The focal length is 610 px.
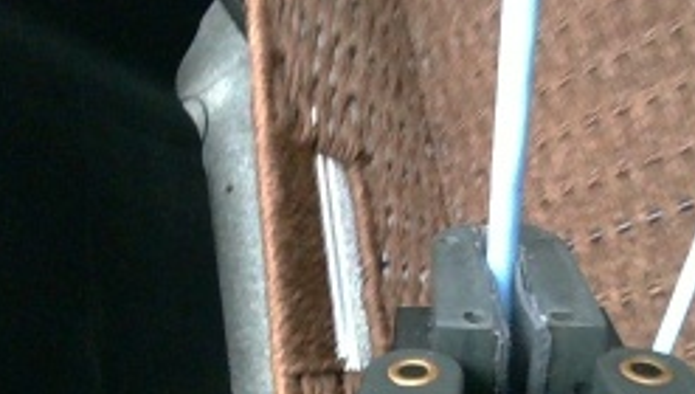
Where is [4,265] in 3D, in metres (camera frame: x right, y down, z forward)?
(-0.171, 0.036, 0.330)

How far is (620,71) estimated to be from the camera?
10.02 inches

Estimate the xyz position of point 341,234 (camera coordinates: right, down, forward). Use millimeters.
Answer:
(-1, 14, 226)

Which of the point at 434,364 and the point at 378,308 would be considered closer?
the point at 434,364

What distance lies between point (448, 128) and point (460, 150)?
0.046ft

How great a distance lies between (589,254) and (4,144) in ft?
1.003

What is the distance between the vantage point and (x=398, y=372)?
0.234 ft

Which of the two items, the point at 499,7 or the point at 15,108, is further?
the point at 15,108

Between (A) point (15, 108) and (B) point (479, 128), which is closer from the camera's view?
(B) point (479, 128)

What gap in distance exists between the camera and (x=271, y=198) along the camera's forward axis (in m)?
0.203

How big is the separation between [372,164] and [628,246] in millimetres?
111

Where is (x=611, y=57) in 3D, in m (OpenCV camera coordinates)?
(0.116, -0.061, 0.258)

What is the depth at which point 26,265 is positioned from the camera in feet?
1.104

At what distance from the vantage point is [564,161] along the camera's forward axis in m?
0.263

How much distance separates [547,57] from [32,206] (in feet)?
0.914

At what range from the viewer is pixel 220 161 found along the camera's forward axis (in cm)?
43.8

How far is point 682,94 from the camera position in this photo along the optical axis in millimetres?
235

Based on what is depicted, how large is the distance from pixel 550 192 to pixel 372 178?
0.080 metres

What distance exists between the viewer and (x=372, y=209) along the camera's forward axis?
246 millimetres

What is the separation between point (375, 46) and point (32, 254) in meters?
0.209

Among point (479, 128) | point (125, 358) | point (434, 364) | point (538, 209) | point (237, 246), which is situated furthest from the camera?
point (237, 246)

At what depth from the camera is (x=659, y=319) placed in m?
0.222

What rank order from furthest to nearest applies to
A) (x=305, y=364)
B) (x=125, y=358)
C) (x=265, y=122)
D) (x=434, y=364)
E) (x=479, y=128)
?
(x=125, y=358) > (x=479, y=128) > (x=265, y=122) > (x=305, y=364) > (x=434, y=364)
